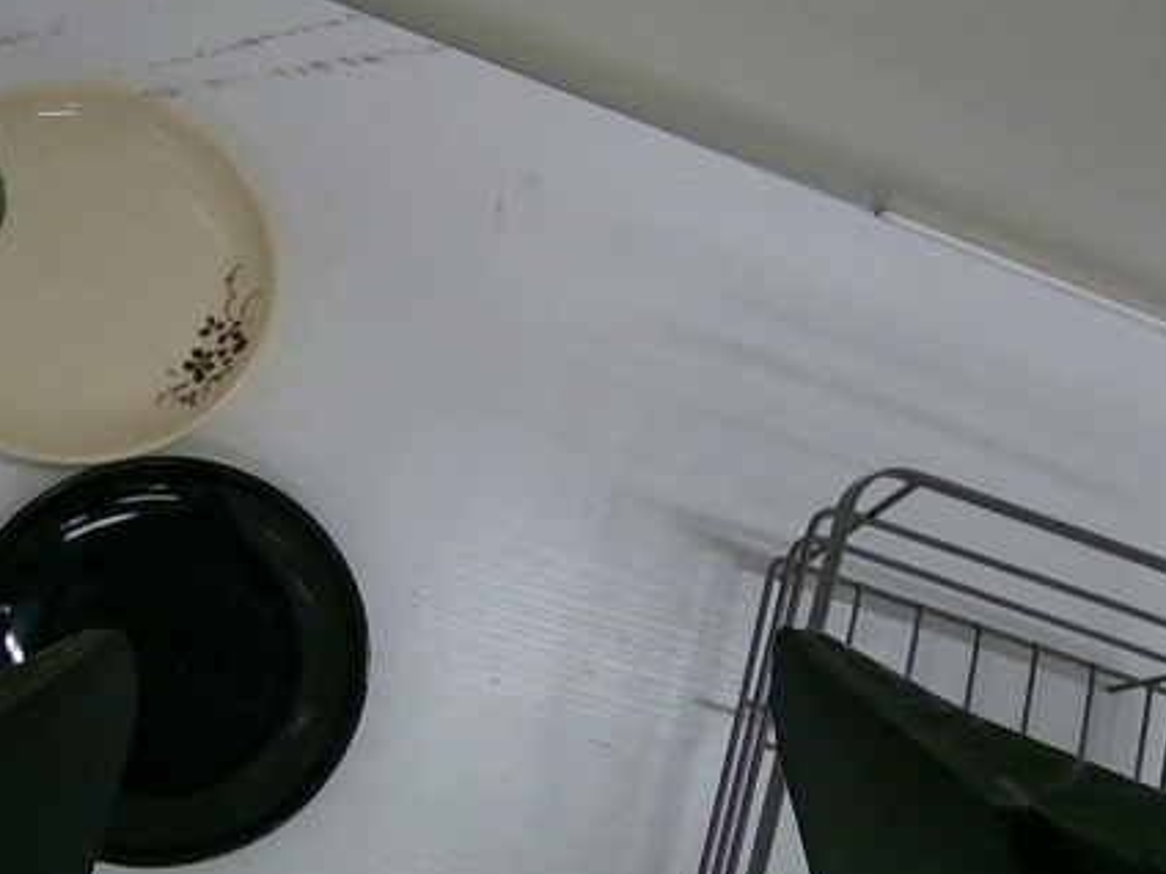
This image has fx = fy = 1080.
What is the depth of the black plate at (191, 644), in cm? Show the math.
True size ~ 15.0 cm
Edges: (36, 499), (309, 801)
Size in pixels = sqrt((309 - 36)**2 + (801 - 499)**2) = 407 px
Depth = focal length * true size / size in pixels = 1080 * 15.0 / 407 = 39.8 cm
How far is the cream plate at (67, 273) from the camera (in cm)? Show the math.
True size ~ 15.2 cm
Edges: (68, 83), (68, 463)
Size in pixels = 463 - 83 = 380 px
Depth = focal length * true size / size in pixels = 1080 * 15.2 / 380 = 43.2 cm
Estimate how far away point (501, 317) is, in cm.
46.0
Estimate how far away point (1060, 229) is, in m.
0.505
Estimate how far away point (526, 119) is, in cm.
47.5
